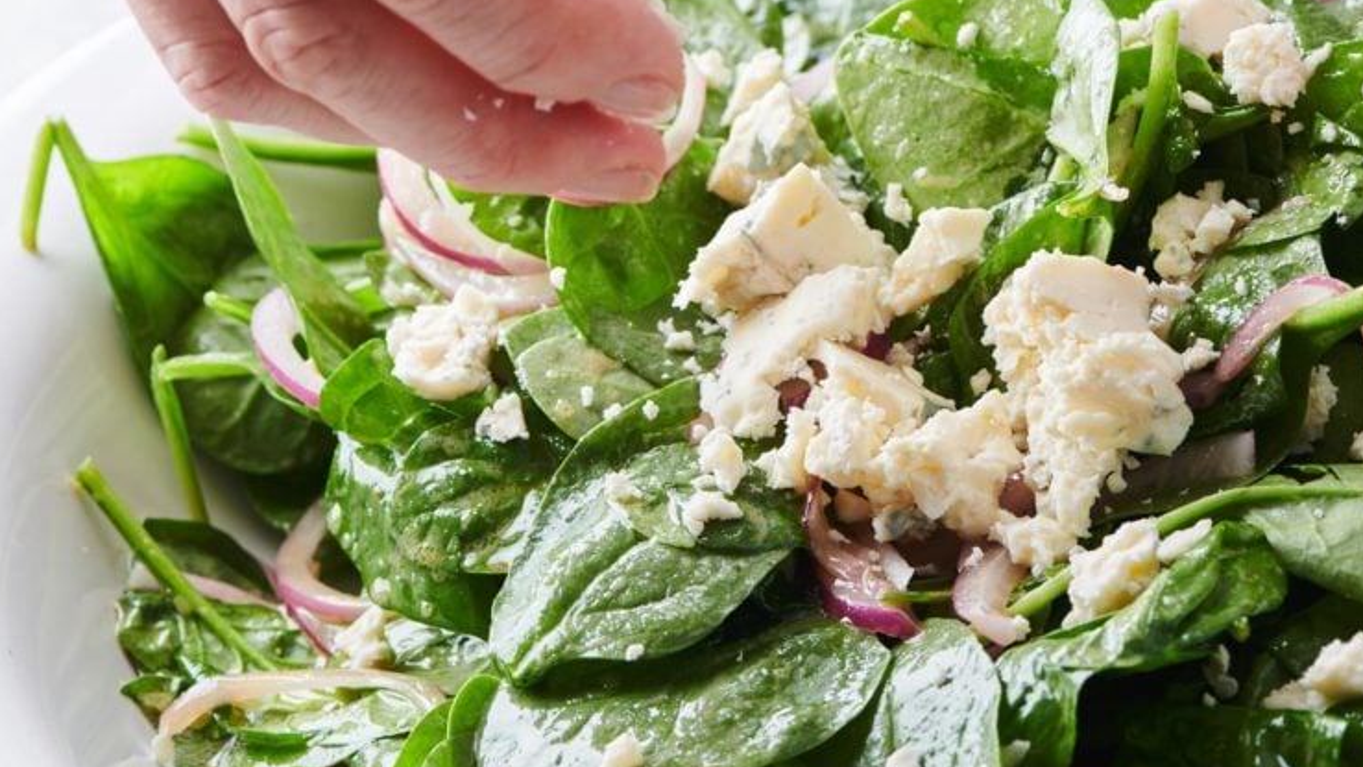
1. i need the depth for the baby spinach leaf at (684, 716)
48.3cm
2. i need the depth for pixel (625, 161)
47.3cm
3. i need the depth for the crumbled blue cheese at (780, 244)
51.5cm
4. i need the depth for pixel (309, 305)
56.6cm
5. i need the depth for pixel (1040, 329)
49.0cm
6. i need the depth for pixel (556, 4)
43.6cm
